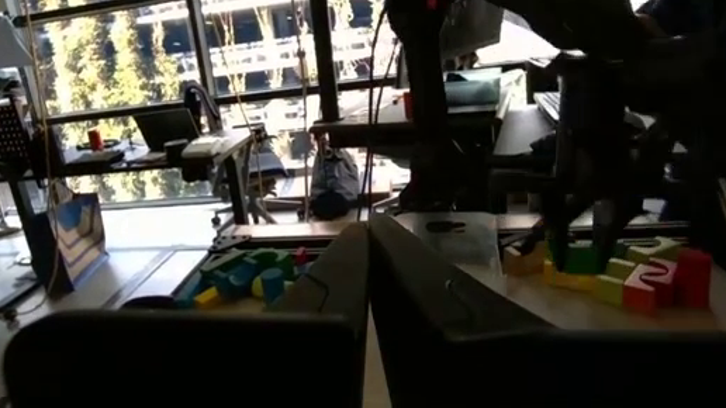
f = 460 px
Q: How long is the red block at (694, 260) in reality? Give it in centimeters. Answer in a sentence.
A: From one end to the other, the red block at (694, 260) is roughly 7 cm.
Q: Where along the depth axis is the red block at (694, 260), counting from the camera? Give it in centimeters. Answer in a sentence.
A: The camera's distance to the red block at (694, 260) comes out to 50 cm.
